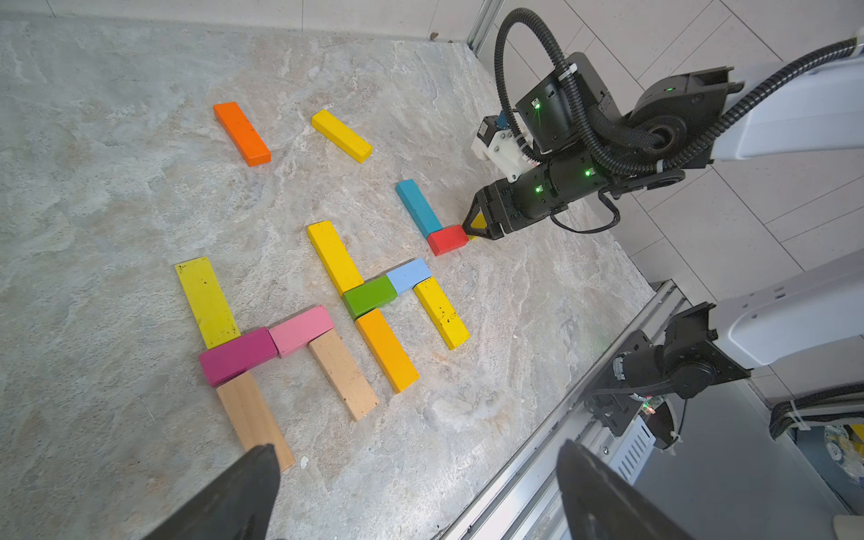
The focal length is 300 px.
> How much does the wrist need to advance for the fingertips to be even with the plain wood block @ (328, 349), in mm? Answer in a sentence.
Moving straight along its axis, the tool tip reaches the level of the plain wood block @ (328, 349) after 190 mm.
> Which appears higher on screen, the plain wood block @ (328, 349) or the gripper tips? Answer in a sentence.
The plain wood block @ (328, 349) is higher in the photo.
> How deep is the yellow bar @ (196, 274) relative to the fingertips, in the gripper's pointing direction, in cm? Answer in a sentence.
Depth-wise, along the approach, the yellow bar @ (196, 274) lies in front of the fingers by 20.5 cm.
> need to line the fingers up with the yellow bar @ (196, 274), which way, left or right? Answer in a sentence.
To reach the yellow bar @ (196, 274), the hand has to go left.
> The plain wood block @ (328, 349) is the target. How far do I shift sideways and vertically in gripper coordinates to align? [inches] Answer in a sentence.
In the gripper frame, pointing the fingers straight at the plain wood block @ (328, 349) calls for a shift of 3.7 in left and 4.5 in down.
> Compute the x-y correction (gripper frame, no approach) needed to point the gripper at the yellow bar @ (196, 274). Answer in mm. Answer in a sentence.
To center the yellow bar @ (196, 274) on the tool axis, the gripper moves 218 mm left and 38 mm down.
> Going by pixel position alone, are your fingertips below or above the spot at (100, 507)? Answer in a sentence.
In the photo, the fingertips are above the spot at (100, 507).
